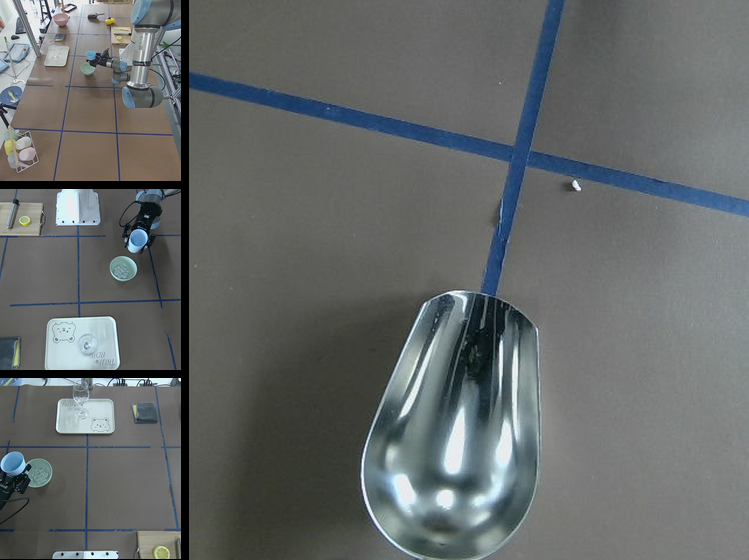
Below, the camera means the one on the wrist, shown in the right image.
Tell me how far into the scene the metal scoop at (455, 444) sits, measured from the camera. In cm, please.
~31.5 centimetres

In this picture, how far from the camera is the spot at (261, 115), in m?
~0.338 metres

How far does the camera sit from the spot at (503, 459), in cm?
~31.4 centimetres

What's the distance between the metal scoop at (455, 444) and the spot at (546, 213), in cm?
~15.1 centimetres

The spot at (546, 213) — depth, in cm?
~34.0 centimetres

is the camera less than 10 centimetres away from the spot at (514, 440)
no

